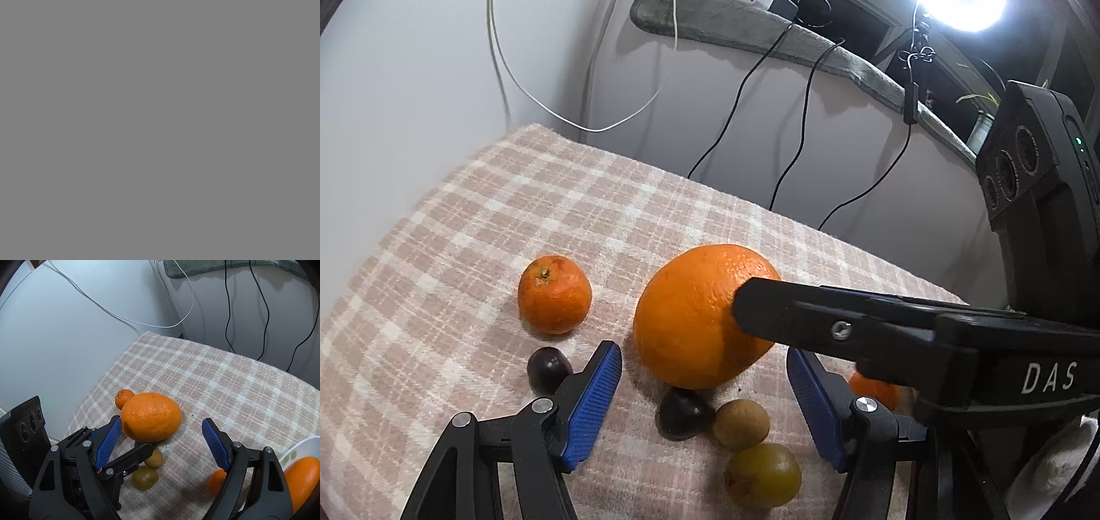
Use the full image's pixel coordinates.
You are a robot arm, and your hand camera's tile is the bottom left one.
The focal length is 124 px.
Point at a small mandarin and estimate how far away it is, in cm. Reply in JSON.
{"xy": [124, 398], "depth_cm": 19.7}
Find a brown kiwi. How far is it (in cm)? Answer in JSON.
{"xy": [154, 459], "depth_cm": 13.2}
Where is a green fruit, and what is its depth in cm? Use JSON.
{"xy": [145, 477], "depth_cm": 11.4}
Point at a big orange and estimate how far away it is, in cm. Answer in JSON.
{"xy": [151, 417], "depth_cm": 11.8}
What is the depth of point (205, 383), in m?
0.180
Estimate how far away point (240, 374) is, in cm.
16.2
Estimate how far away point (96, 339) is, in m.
0.272
